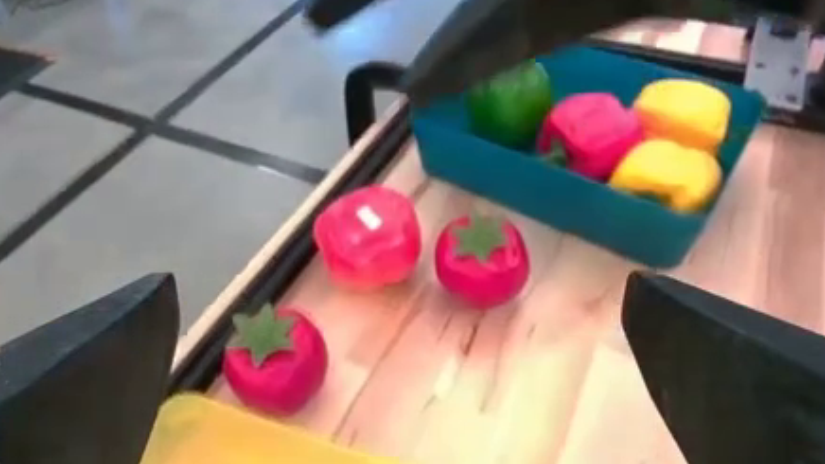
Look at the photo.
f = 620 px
**Quick check: the red tomato seen at column 479, row 247 wider than 10 cm?
A: Yes
B: No**
B

**what is distance of the red tomato seen at column 479, row 247 to the camera
A: 42.4 cm
B: 19.7 cm**
A

**What is the true 3D distance from the red tomato seen at column 479, row 247 to the green calyx seen at column 265, row 330?
A: 15.6 cm
B: 30.3 cm**
A

**Depth-wise, which is further back, the green calyx seen at column 265, row 330 or the red pepper seen at column 593, row 131?
A: the red pepper
B: the green calyx**
A

